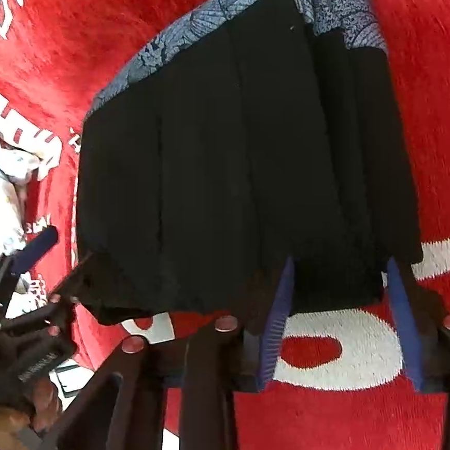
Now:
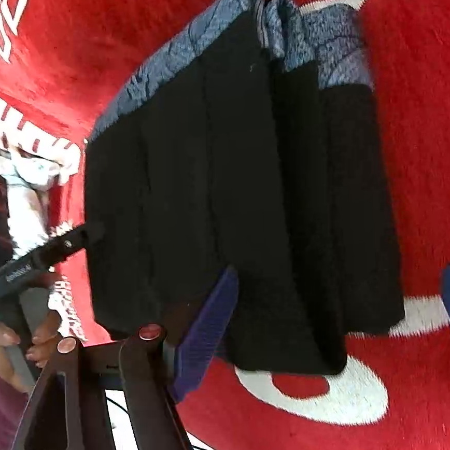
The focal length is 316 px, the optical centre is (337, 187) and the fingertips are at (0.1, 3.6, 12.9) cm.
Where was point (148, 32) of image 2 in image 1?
[167, 10]
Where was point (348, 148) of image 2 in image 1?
[375, 105]
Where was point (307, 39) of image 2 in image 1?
[332, 11]
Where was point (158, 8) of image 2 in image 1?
out of view
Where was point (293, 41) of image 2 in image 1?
[320, 11]
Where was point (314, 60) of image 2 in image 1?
[340, 27]
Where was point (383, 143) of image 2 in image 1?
[398, 109]
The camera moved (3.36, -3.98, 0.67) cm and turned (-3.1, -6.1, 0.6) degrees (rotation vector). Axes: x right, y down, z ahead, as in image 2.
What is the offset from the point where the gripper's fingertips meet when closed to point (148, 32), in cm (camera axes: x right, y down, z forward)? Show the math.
Same point in image 1: (167, 10)
Lens distortion: significant, but it mostly cancels in the depth
Without the rotation = (167, 10) rotated by (3.1, 6.1, -0.6) degrees = (202, -2)
Shift in x = 202 - 148 = 54 px
Pixels from centre = 202 - 337 = -135 px
Depth = (focal length · move right - pixels from centre · move ahead) / shift = (316 · 3.36 - (-135) · 0.67) / 54 = (1061.76 - (-90.45)) / 54 = 1152.21 / 54 = 21.3 cm
Right of the camera ≈ -16.4 cm
Down from the camera ≈ -13.5 cm
Offset = (right, down, depth) - fingertips = (-16.4, -13.5, 21.3) - (0.1, 3.6, 12.9) = (-16.5, -17.1, 8.4) cm
Between the fingers? no
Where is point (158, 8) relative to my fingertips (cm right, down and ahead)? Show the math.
Same point in image 1: out of view, so can't triangulate
Estimated depth ≈ 18.2 cm
Right of the camera ≈ -13.6 cm
Down from the camera ≈ -13.6 cm
Offset = (right, down, depth) - fingertips = (-13.6, -13.6, 18.2) - (0.1, 3.6, 12.9) = (-13.7, -17.2, 5.3) cm
Between the fingers? no
